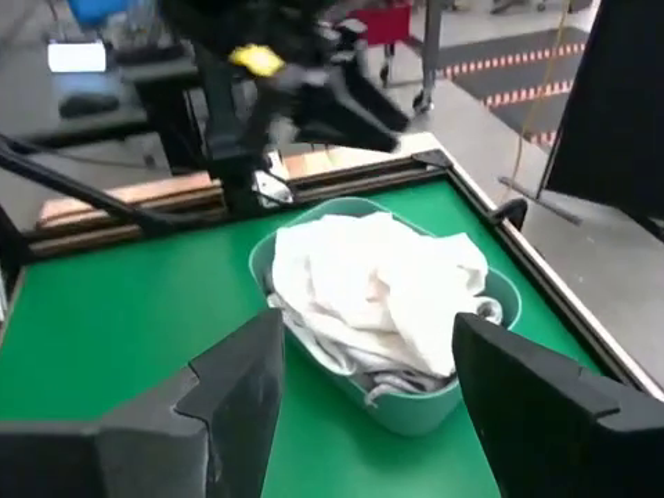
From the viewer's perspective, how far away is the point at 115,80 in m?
1.088

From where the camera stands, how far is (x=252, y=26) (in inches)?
12.76

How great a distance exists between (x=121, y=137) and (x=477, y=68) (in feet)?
10.220

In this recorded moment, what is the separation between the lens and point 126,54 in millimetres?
935

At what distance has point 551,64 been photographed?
3238mm

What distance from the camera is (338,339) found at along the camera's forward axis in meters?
0.436

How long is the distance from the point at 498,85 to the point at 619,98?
5.015 ft

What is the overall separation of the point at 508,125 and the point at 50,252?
8.611ft

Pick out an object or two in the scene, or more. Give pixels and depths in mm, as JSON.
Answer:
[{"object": "teal basket", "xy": [435, 403], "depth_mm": 414}]

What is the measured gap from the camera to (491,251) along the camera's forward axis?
0.676m

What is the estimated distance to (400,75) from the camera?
10.754 feet

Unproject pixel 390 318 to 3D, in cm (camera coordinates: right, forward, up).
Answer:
(5.6, 42.6, -6.7)

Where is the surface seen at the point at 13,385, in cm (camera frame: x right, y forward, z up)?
(-39.9, 55.0, -17.0)

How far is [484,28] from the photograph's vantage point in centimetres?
415.0

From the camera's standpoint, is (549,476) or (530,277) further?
(530,277)

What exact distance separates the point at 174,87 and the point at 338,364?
29.02 inches

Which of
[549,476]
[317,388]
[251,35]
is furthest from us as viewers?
[317,388]
